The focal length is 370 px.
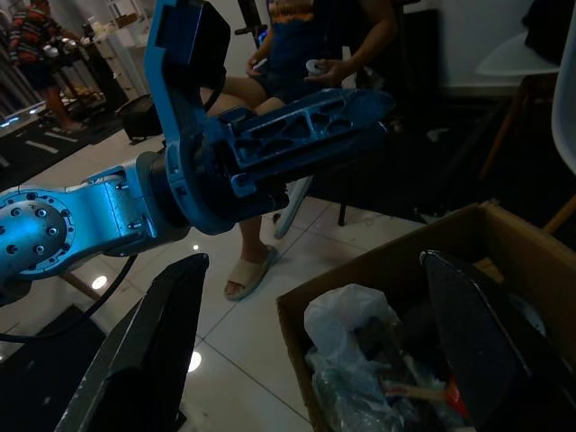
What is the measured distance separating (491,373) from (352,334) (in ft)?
1.176

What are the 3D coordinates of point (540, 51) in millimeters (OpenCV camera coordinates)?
(674, -426, 965)

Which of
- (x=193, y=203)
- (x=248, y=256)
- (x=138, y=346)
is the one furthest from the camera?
(x=248, y=256)

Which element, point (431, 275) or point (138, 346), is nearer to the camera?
point (138, 346)

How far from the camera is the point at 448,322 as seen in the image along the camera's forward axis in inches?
3.64

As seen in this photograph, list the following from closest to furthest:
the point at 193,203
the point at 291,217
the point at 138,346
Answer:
1. the point at 138,346
2. the point at 193,203
3. the point at 291,217

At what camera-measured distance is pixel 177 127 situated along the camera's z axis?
17.5 centimetres

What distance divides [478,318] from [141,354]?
0.070m

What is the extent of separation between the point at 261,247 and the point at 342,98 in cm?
112.7

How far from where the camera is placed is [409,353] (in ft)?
1.284

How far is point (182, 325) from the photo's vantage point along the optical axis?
0.086 meters

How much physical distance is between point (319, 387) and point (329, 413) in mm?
28

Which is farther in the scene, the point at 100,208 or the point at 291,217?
the point at 291,217

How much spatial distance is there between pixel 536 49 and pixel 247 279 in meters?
1.073

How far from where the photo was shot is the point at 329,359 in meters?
0.408

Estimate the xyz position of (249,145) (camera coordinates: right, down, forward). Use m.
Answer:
(-0.017, -0.029, 0.161)

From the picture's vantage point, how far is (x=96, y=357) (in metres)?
0.068

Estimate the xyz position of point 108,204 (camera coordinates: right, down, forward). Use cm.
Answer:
(-9.5, -0.4, 19.3)

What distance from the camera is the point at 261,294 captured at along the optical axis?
1.214 meters

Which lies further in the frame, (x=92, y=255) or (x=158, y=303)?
(x=92, y=255)

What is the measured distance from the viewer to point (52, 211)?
0.625ft

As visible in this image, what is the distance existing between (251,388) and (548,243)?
2.624 feet

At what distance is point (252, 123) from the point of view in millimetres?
161
